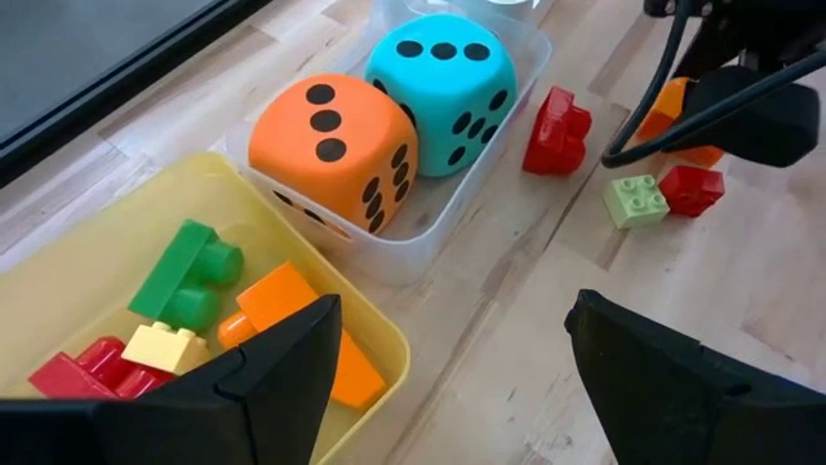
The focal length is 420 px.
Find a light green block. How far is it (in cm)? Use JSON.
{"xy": [635, 200], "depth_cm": 29.4}
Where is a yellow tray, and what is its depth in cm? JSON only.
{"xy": [67, 289], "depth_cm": 25.3}
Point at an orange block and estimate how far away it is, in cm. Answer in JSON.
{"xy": [282, 292], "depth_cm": 24.3}
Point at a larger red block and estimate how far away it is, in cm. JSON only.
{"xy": [96, 376], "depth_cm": 22.1}
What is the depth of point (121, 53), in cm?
37.5
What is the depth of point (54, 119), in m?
0.33
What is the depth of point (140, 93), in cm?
36.3
